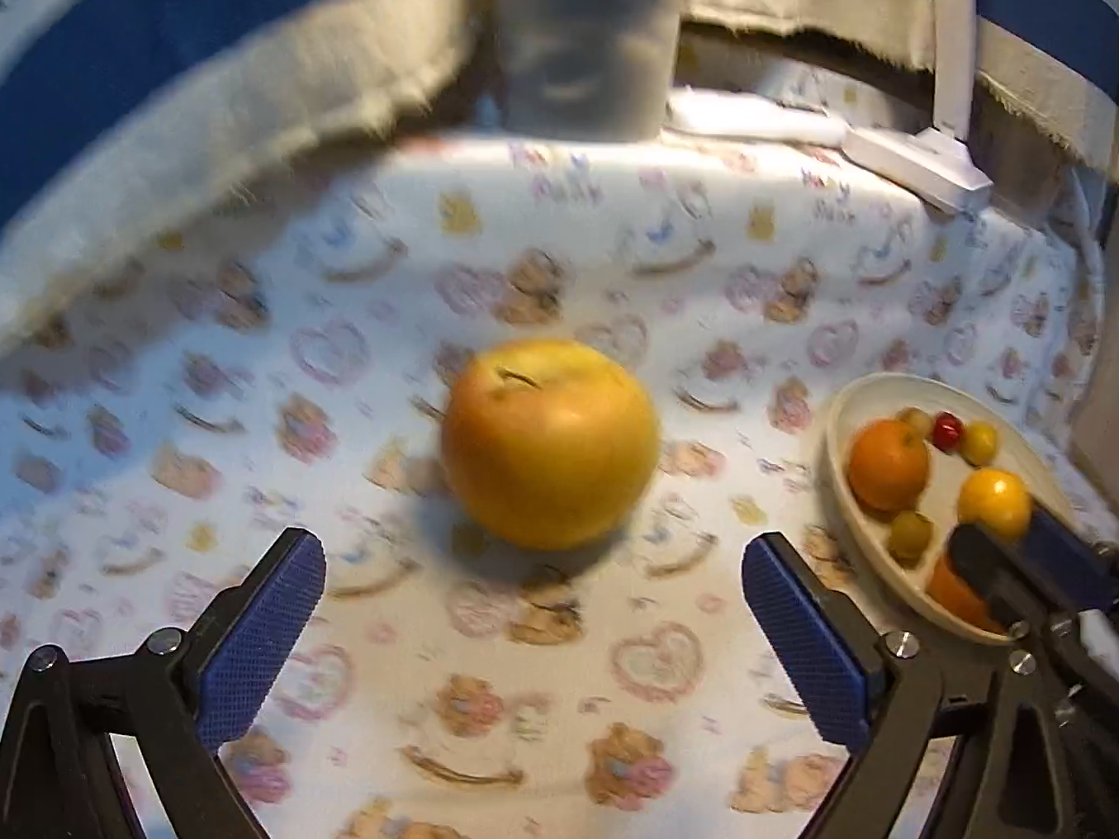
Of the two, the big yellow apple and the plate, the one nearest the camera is the big yellow apple.
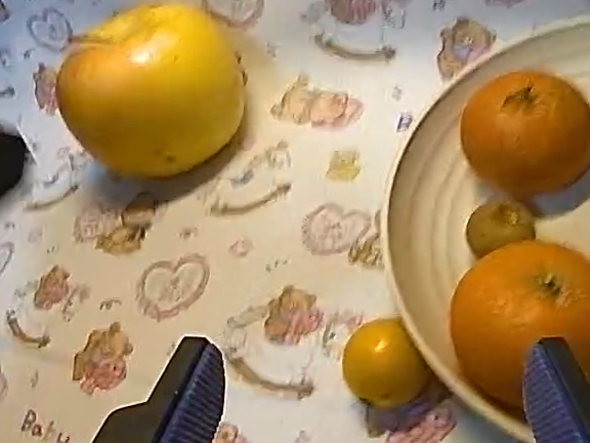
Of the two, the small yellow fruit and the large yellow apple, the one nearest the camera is the small yellow fruit.
